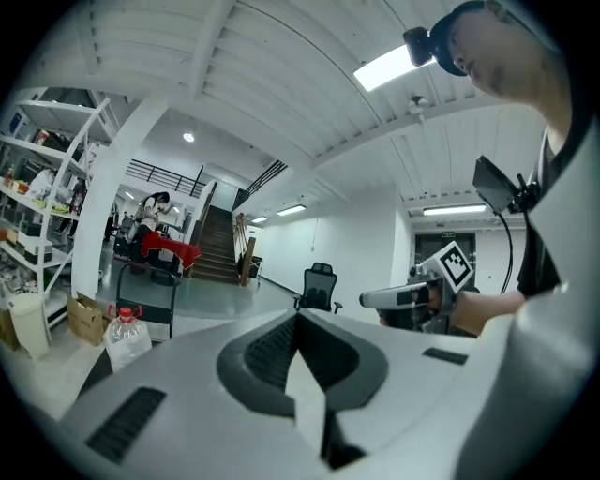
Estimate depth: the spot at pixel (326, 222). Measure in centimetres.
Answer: around 336 centimetres
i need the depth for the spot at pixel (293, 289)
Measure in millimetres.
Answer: around 3682 millimetres
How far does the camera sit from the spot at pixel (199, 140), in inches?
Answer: around 198 inches
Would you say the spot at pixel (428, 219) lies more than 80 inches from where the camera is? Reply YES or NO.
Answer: YES
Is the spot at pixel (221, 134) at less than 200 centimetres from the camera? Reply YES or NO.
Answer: NO
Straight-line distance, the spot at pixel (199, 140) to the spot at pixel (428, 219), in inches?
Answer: around 370 inches
